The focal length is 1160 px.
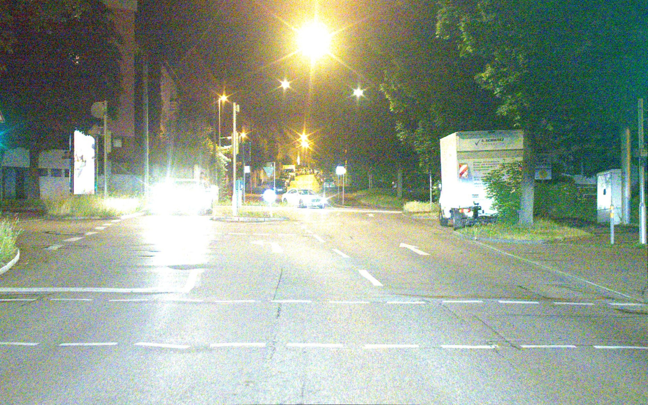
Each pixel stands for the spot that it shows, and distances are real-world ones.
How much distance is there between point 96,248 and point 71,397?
654 inches

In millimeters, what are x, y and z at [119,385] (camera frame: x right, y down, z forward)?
(-1479, 1359, 8452)

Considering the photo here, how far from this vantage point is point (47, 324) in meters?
12.0

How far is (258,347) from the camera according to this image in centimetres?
1046

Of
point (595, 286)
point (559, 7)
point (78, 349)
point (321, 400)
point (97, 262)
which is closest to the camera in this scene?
point (321, 400)

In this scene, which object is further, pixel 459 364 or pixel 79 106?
pixel 79 106

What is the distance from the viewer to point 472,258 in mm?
23062

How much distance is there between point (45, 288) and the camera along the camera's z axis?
52.8 feet

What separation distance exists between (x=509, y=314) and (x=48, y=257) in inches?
440

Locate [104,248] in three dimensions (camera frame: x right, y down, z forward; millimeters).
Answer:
(-4627, 1056, 24608)

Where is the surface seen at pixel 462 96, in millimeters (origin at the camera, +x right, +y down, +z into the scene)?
(5759, -4174, 47379)

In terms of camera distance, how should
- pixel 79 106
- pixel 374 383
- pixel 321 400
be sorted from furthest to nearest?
pixel 79 106, pixel 374 383, pixel 321 400

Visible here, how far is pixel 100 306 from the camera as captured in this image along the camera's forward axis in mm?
13799

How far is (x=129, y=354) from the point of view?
32.7ft

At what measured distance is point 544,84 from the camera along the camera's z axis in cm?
2946

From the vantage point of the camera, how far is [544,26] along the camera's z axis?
94.3 ft

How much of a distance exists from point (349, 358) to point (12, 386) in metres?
2.93

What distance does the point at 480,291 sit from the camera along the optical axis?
16235 mm

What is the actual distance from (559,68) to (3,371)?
73.1 feet

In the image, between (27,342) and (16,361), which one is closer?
(16,361)

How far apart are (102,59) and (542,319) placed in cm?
4307

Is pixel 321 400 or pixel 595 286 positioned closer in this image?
pixel 321 400

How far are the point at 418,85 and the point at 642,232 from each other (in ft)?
54.8
